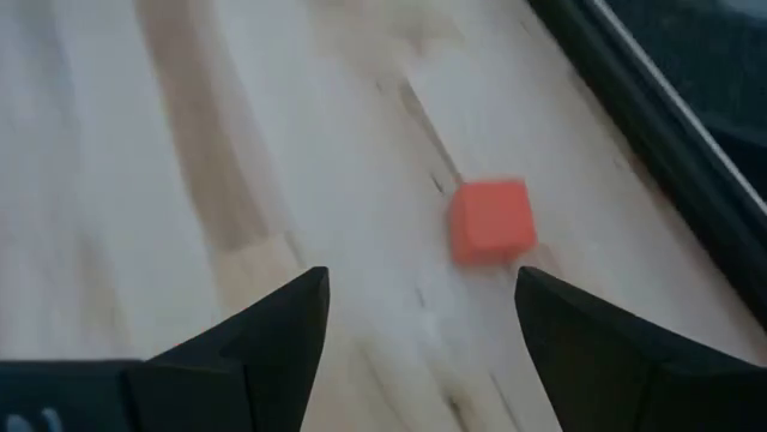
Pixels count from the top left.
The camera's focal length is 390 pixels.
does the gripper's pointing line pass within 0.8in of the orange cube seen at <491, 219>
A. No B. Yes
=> A.
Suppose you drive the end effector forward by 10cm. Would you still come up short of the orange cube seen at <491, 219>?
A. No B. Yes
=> A.
